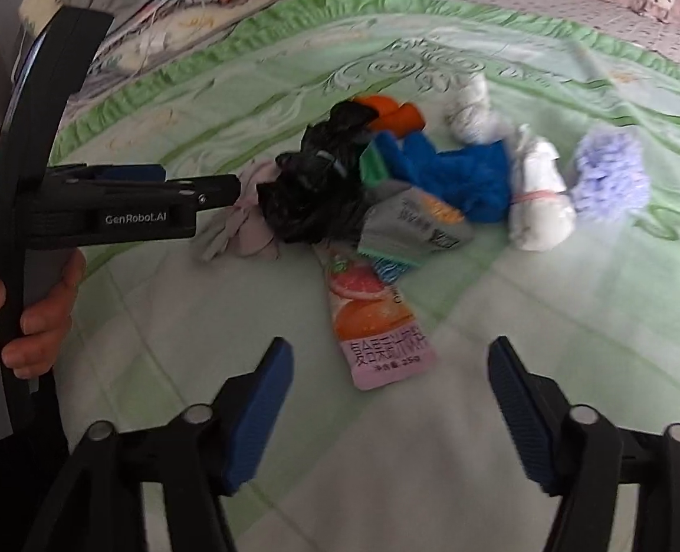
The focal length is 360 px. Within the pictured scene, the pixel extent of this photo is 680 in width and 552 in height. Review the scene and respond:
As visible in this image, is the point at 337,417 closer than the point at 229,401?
No

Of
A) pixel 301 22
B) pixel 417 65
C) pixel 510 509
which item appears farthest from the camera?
pixel 301 22

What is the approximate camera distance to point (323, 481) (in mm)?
146

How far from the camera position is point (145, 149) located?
1.188ft

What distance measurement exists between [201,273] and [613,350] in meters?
0.253

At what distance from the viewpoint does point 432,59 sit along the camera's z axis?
0.410 meters

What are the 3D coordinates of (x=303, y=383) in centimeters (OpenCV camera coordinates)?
(-1.9, 5.4, 17.7)

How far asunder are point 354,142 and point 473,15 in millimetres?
611

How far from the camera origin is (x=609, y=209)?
0.182 meters

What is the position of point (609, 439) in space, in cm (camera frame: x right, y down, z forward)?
(5.6, 3.7, 5.6)

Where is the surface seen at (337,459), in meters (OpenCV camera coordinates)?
(-0.003, 0.084, 0.151)

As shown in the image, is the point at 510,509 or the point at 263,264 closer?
the point at 510,509

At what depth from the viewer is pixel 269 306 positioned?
20.8 centimetres

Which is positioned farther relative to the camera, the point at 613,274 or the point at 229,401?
the point at 613,274

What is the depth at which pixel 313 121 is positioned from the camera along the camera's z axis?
0.338 meters

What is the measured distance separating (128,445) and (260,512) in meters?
0.095

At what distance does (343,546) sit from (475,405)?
9.0 centimetres

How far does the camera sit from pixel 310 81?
0.407 meters

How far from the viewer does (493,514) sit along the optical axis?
0.121 metres

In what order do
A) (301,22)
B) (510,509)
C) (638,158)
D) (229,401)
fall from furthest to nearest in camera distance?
(301,22) > (638,158) > (510,509) > (229,401)

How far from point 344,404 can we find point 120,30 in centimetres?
93.9

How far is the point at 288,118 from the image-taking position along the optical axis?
35.0cm

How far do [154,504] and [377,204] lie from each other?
198 mm
